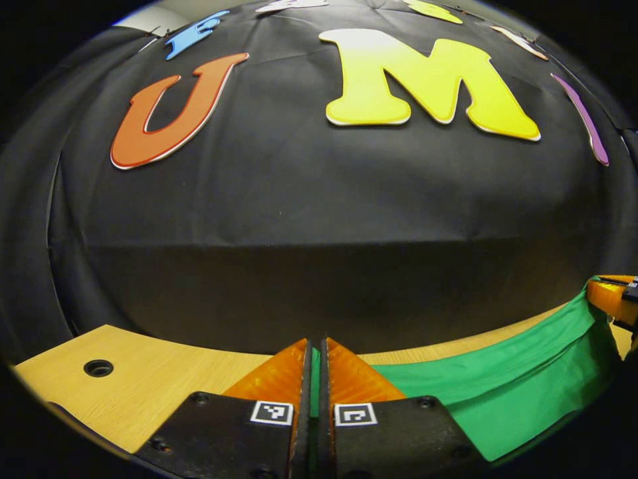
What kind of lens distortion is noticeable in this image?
Wide-angle fisheye curvature

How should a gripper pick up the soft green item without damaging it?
Pinch an edge gently, avoid yanking

Say how far the spot at pixel (150, 181) is from the black booth wall at (323, 219). Answer in cm. No need to be exact. Answer in JSON.
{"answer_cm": 22}

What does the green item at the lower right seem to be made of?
Fabric or cloth

how far away is the spot at pixel (321, 223) from the spot at pixel (230, 126)
Answer in cm. No need to be exact. Answer in JSON.
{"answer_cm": 16}

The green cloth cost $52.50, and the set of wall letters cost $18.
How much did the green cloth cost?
$52.50

Q: distance between the spot at pixel (387, 147) and the spot at pixel (199, 203)? Answer in cm. No need to be exact. Answer in JSON.
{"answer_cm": 20}

